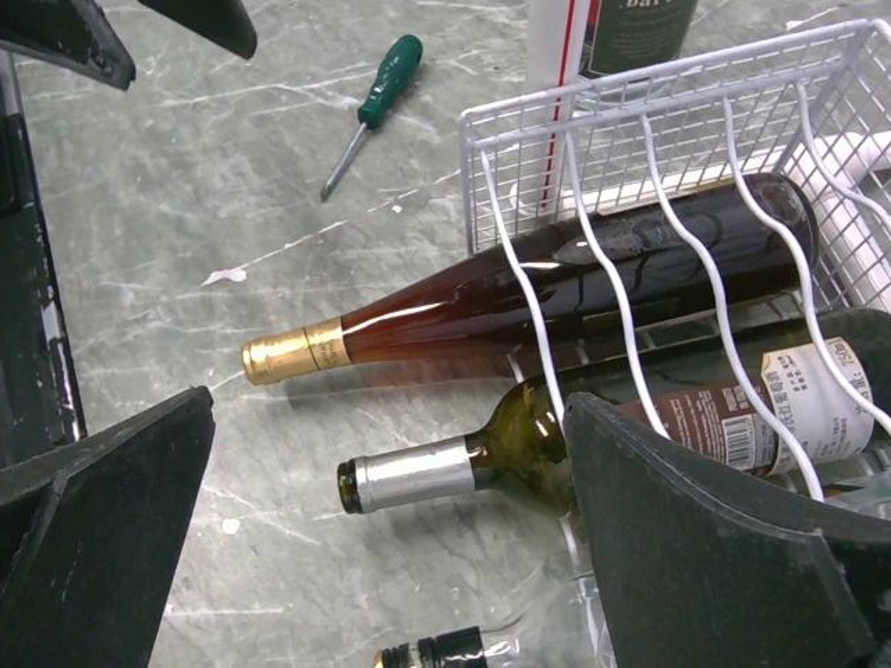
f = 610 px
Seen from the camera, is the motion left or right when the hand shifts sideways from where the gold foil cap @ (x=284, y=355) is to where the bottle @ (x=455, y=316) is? right
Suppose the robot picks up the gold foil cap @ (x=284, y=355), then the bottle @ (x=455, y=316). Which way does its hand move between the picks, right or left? right
